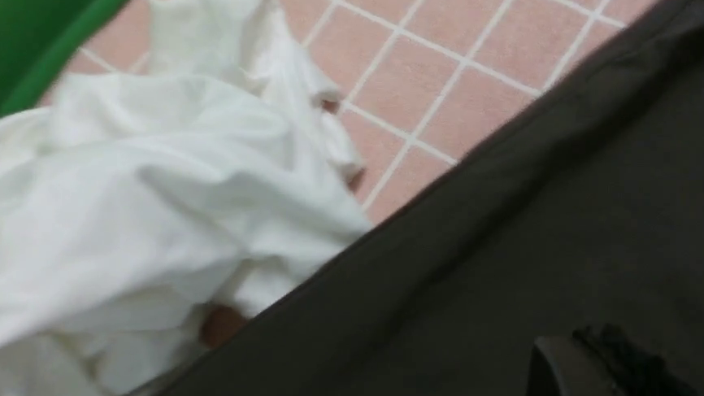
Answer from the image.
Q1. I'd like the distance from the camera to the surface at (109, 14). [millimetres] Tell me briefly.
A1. The distance between the lens and the surface at (109, 14) is 402 millimetres.

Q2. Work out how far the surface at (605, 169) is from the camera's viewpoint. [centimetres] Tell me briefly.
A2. The surface at (605, 169) is at a depth of 29.4 centimetres.

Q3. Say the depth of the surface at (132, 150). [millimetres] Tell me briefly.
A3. Along the camera's viewing axis, the surface at (132, 150) is 258 millimetres out.

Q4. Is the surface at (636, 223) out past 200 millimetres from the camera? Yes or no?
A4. yes

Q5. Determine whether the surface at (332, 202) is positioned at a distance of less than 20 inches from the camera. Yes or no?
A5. yes

